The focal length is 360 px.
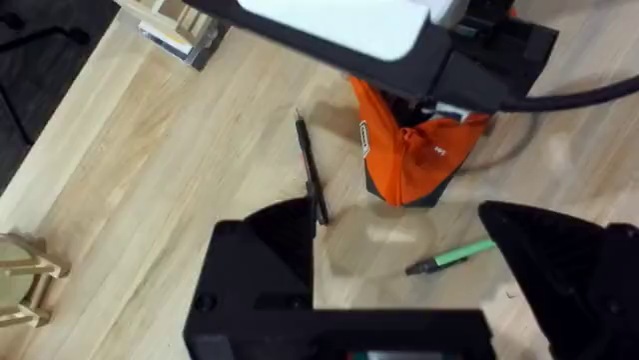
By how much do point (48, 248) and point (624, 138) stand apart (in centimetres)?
70.8

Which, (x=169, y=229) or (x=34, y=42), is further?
(x=34, y=42)

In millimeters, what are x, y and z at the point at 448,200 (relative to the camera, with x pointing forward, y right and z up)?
(393, 143, -18)

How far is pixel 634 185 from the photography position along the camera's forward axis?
0.356 meters

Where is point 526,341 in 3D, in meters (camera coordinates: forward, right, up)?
(0.357, 0.206, -0.155)

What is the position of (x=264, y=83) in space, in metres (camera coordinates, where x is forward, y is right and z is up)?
(0.465, -0.067, 0.128)

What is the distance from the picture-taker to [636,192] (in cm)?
35.5

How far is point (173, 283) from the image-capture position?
0.453m

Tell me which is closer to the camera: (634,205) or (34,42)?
(634,205)

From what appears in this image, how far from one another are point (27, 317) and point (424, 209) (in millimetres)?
528

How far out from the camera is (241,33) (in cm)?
48.4

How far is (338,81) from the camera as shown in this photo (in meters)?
0.442

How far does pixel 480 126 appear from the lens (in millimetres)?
362

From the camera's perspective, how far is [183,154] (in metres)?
0.477

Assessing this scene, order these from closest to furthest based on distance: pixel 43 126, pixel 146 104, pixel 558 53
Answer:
pixel 558 53 < pixel 146 104 < pixel 43 126

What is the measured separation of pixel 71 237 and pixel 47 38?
1.651m

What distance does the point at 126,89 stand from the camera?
514 mm

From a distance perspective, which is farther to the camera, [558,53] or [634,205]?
[558,53]

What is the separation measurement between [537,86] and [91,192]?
57.1 cm

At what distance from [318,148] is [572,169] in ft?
0.881

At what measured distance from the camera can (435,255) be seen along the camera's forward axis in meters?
0.387

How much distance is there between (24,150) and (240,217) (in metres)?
1.659

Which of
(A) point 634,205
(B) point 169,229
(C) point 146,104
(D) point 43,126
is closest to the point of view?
(A) point 634,205
